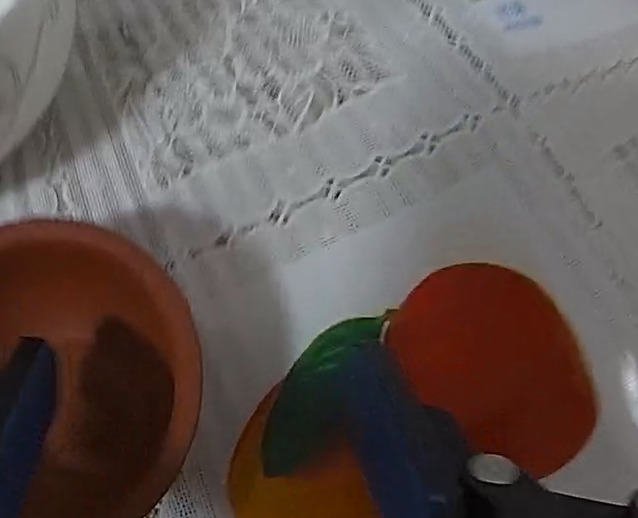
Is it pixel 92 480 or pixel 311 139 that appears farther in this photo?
pixel 311 139

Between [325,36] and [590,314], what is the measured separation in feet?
0.36

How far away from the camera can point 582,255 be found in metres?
0.14

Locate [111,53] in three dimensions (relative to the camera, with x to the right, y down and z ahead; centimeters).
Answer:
(-6.7, -6.8, 18.0)

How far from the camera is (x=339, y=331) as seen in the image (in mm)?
136

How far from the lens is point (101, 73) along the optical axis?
17.6 cm

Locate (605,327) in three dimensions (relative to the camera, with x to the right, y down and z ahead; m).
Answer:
(0.071, 0.018, 0.134)

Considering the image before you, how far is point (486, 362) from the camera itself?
0.427ft

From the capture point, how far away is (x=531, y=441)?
4.81 inches

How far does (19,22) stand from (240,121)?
6.7 centimetres

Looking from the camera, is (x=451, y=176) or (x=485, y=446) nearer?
(x=485, y=446)

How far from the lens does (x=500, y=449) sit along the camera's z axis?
0.12 metres

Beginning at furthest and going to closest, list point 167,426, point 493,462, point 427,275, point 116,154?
point 116,154, point 427,275, point 167,426, point 493,462

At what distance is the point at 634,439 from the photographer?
0.402 feet

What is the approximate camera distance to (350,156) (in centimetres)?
15.5

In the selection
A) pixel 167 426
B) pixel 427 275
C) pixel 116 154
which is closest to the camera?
pixel 167 426

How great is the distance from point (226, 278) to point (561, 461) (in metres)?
0.09

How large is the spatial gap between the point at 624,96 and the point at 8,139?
0.590 feet

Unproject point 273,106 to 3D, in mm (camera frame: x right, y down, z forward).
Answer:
(-12, -43, 164)

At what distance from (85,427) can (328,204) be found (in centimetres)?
7.9

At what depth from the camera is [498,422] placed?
125 millimetres

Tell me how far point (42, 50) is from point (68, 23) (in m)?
0.01

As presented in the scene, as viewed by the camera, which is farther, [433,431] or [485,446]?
[485,446]
